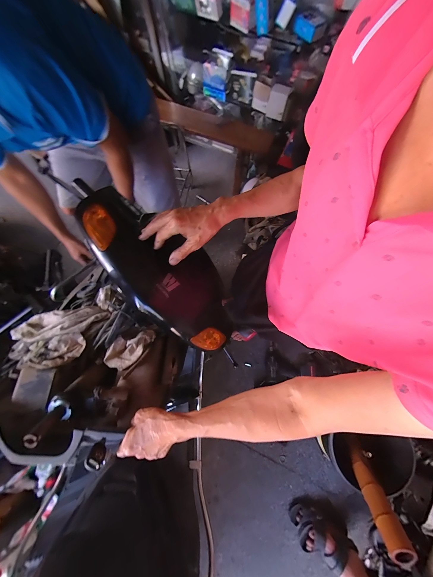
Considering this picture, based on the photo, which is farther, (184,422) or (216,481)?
(216,481)

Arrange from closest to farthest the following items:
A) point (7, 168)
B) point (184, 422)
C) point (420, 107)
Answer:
point (420, 107), point (184, 422), point (7, 168)

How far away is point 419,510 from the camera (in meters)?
0.94

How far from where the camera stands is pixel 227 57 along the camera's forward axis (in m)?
1.09

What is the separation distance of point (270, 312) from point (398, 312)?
329mm

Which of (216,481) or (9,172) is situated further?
(216,481)

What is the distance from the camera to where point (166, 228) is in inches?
14.58

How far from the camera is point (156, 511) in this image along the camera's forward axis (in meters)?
0.72

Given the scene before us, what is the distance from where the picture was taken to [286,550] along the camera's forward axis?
3.266ft

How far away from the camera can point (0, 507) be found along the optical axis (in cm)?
94.6

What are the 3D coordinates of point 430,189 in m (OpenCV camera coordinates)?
(0.149, -0.069, 0.150)

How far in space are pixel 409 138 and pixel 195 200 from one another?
60.18 inches

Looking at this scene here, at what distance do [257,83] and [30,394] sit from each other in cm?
151.0

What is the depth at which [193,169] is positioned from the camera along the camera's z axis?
1.51 m

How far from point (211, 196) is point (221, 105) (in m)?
0.53

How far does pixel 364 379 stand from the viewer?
219 mm

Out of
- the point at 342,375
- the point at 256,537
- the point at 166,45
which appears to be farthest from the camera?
the point at 166,45

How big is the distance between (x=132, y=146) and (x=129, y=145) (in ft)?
0.06

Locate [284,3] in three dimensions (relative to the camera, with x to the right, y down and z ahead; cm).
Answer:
(26.6, -111.2, 84.0)

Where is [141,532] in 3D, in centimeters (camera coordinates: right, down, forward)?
(-23.0, 74.5, 65.7)

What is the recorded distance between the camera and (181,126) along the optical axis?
1.20m

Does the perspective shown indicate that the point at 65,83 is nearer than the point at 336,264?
No

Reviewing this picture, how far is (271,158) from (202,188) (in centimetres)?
52.2
